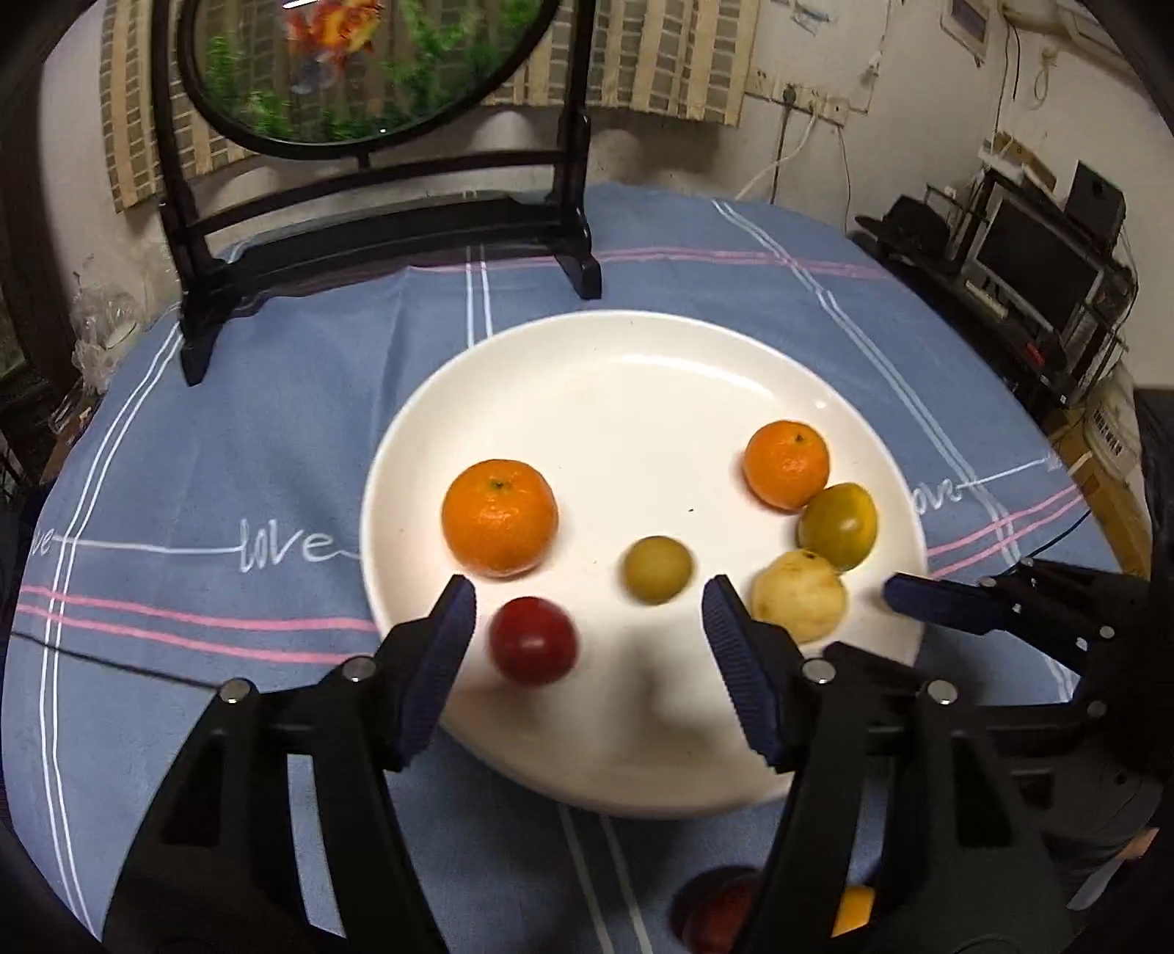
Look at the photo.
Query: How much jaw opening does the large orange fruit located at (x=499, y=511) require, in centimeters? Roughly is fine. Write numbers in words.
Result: four centimetres
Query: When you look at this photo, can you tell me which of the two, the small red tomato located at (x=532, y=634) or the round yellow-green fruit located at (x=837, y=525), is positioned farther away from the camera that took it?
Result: the round yellow-green fruit
